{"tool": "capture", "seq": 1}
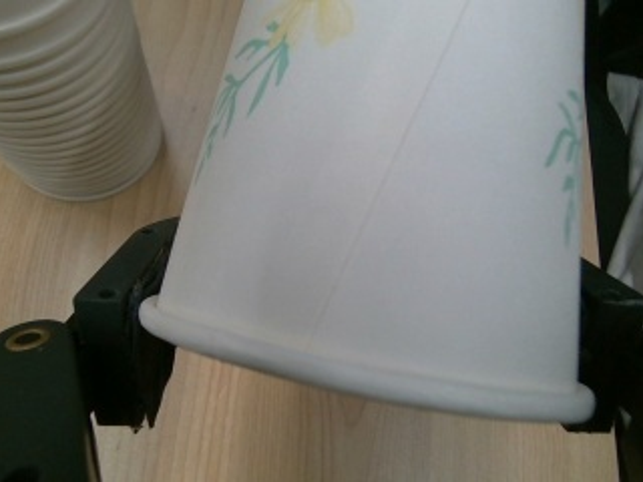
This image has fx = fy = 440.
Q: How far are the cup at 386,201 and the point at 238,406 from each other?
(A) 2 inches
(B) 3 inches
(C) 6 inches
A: C
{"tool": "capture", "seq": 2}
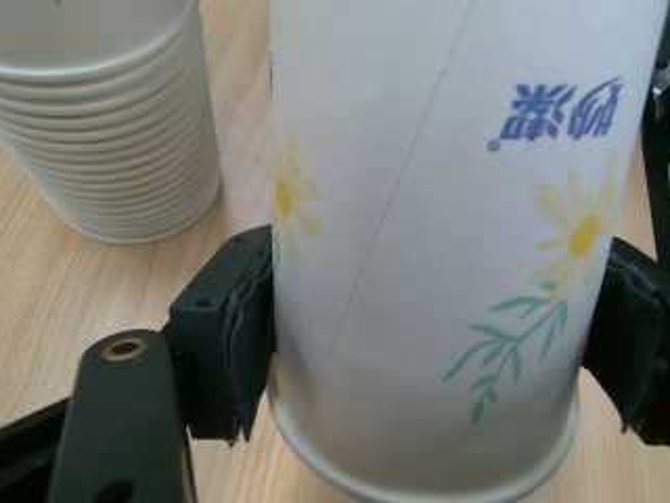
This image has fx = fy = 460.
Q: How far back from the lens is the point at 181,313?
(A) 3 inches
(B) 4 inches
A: A
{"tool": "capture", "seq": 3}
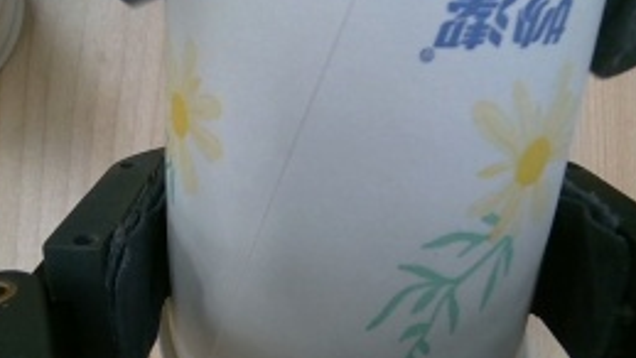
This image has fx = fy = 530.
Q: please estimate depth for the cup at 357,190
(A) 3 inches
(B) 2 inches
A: B
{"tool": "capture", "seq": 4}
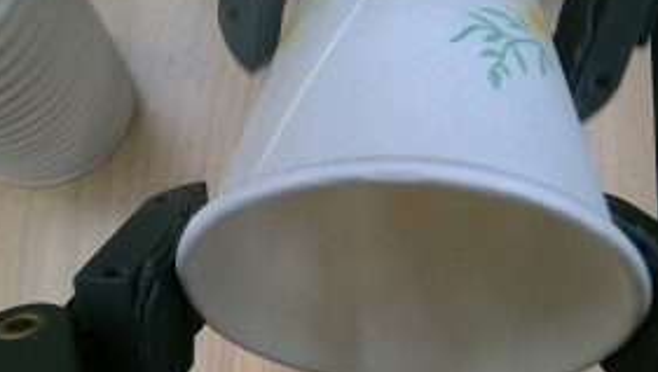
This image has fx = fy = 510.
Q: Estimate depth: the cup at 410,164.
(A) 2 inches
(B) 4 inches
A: A
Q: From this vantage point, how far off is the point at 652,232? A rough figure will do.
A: 3 inches
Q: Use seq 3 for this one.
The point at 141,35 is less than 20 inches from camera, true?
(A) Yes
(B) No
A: A
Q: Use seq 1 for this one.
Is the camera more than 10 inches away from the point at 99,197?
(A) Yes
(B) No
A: B
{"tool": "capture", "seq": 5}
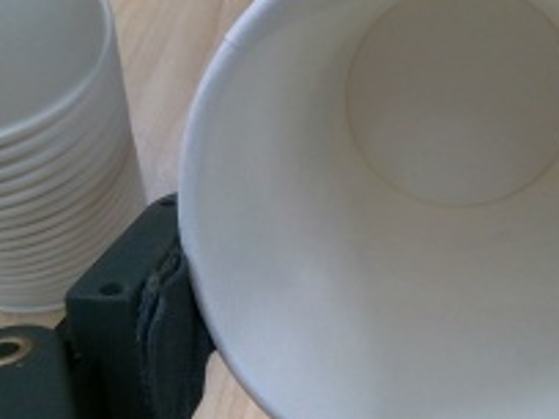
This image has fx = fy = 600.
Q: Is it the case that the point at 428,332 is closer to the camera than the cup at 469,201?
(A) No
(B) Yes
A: B
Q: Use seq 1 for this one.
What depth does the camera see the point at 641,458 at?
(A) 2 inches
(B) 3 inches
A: B
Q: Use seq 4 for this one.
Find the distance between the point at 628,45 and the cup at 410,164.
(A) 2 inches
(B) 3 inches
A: B
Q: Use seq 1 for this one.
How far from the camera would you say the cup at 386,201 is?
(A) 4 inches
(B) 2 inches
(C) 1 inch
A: B
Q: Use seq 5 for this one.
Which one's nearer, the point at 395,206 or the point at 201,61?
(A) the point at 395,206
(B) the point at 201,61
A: A
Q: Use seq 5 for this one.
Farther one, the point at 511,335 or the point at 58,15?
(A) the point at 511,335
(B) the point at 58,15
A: B
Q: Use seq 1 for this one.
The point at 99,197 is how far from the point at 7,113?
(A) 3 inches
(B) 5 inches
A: A
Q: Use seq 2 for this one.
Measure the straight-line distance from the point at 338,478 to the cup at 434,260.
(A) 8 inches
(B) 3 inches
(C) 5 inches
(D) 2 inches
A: D
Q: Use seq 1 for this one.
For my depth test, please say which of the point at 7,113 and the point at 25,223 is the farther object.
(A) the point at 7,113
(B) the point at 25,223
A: B
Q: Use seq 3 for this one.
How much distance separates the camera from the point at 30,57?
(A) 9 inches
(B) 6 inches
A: B
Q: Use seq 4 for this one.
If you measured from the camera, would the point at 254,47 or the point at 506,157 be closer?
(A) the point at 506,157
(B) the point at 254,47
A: A
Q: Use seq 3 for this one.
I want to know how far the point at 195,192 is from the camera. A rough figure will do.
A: 2 inches
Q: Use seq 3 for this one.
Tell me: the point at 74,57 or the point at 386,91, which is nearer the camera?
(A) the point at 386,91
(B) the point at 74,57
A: A
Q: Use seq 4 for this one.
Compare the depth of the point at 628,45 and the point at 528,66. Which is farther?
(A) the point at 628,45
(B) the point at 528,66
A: A
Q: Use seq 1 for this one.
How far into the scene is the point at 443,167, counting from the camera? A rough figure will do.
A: 2 inches
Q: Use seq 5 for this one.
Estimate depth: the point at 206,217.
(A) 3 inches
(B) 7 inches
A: A
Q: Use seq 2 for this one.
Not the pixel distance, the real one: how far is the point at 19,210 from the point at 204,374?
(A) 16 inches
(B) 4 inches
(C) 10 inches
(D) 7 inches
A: D
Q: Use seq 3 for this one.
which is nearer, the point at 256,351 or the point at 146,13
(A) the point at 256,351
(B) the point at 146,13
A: A
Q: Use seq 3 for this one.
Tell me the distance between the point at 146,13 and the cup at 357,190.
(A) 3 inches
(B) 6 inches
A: B
